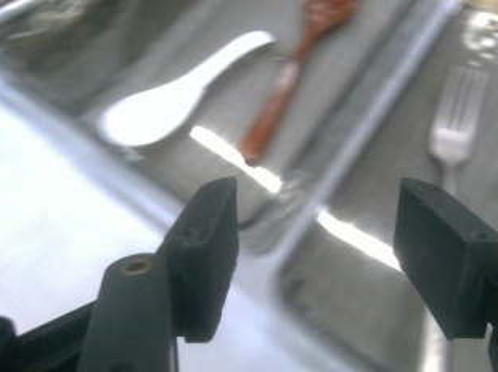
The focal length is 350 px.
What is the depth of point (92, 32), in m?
0.281
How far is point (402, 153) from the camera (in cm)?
22.7
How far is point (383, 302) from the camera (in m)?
0.197
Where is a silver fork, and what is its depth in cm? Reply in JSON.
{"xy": [455, 122], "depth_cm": 22.9}
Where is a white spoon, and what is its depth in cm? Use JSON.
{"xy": [150, 113], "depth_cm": 23.1}
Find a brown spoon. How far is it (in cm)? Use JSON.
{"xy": [331, 15], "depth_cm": 25.4}
